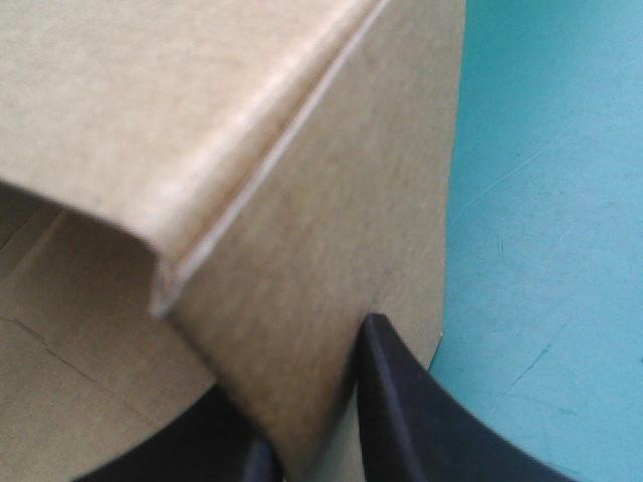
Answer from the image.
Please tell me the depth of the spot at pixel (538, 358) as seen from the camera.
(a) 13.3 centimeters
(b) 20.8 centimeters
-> (b) 20.8 centimeters
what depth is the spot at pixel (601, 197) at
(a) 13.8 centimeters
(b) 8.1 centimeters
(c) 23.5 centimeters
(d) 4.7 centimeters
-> (c) 23.5 centimeters
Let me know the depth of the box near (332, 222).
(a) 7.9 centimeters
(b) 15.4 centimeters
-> (a) 7.9 centimeters
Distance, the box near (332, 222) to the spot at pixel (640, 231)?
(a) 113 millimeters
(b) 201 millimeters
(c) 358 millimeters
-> (b) 201 millimeters
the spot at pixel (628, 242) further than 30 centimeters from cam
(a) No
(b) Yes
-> (a) No
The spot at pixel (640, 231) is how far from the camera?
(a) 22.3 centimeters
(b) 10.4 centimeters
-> (a) 22.3 centimeters
